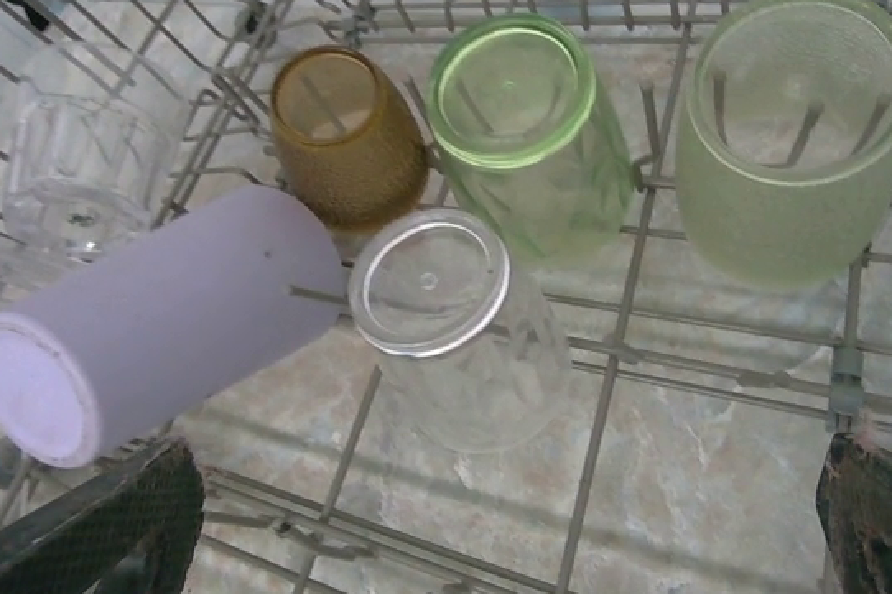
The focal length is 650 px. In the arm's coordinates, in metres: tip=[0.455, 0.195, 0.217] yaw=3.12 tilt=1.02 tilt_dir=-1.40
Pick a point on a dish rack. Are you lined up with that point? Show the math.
Dish rack: at (641, 4)
Going straight down, the gripper lands at: (656, 564)
Gap right in the picture ≈ 0.029 m (measured parallel to the ground, though from here the point appears left of the landing spot)
Gap up in the picture ≈ 0.311 m
Picture right, in the arm's axes = (cos(yaw), sin(yaw)) = (cos(3.12), sin(3.12)) = (-1.000, 0.022)
Picture up, in the arm's axes = (-sin(yaw), cos(yaw)) = (-0.022, -1.000)
Move = gap right * picture right + gap up * picture up = 0.029 * (-1.000, 0.022) + 0.311 * (-0.022, -1.000) = (-0.036, -0.310) m
Goal = tip + move = (0.455, 0.195) + (-0.036, -0.310) = (0.419, -0.115) m
Length of the move = sqrt((-0.036)^2 + (-0.310)^2) = 0.312 m
Lined up (within 0.02 m)? 0.312 >= 0.02, so no
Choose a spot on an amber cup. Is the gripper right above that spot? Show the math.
Amber cup: at (348, 140)
Going straight down, the gripper lands at: (656, 564)
Gap right in the picture ≈ -0.100 m
Gap up in the picture ≈ 0.159 m
Picture right, in the arm's axes = (cos(yaw), sin(yaw)) = (cos(3.12), sin(3.12)) = (-1.000, 0.022)
Picture up, in the arm's axes = (-sin(yaw), cos(yaw)) = (-0.022, -1.000)
Move = gap right * picture right + gap up * picture up = -0.100 * (-1.000, 0.022) + 0.159 * (-0.022, -1.000) = (0.097, -0.161) m
Goal = tip + move = (0.455, 0.195) + (0.097, -0.161) = (0.552, 0.034) m
Length of the move = sqrt(0.097^2 + (-0.161)^2) = 0.188 m
Lined up (within 0.02 m)? 0.188 >= 0.02, so no
